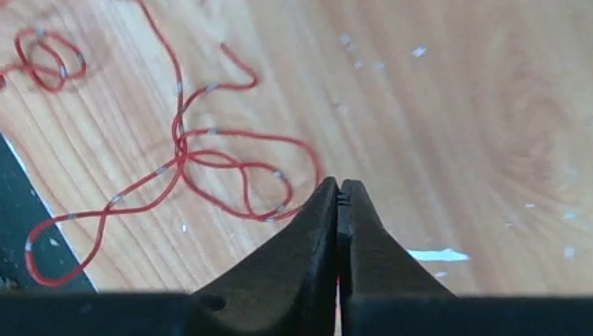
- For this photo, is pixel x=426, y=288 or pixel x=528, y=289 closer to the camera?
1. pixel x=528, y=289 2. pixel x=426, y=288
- 2
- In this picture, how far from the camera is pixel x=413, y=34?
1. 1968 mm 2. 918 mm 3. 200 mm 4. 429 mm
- 3
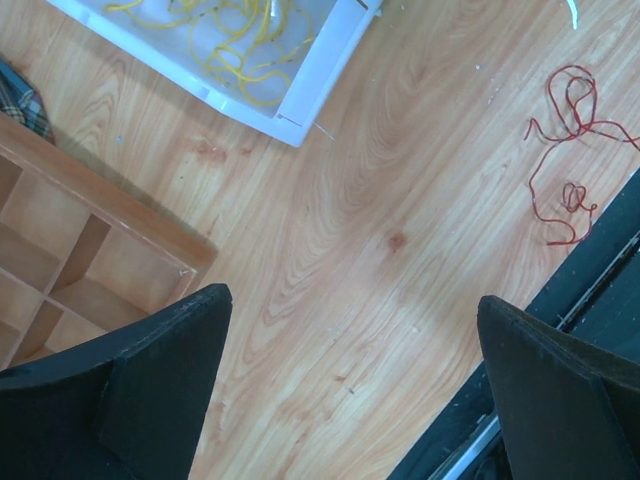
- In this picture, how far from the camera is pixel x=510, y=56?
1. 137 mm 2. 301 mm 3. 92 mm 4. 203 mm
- 2
